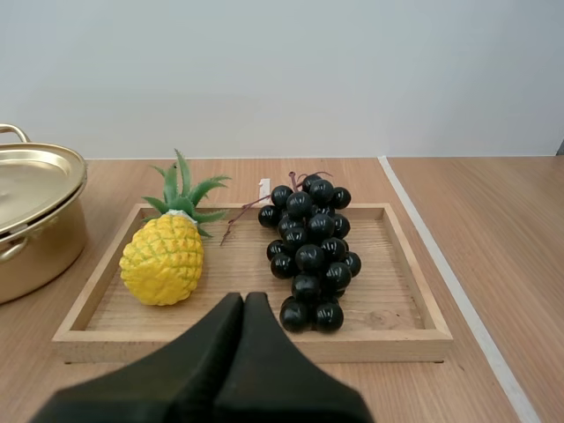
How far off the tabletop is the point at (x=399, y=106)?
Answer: 7.2 cm
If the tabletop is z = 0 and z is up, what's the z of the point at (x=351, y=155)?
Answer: 0.0 cm
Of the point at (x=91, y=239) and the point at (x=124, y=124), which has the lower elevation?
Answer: the point at (x=91, y=239)
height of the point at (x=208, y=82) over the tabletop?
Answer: 10.4 cm
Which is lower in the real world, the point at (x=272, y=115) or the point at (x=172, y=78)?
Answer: the point at (x=272, y=115)
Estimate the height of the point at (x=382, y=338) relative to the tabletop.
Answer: 2.4 cm
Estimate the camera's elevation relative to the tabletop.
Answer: 21.8 cm
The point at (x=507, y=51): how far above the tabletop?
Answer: 13.9 cm
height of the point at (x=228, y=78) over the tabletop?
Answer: 11.0 cm
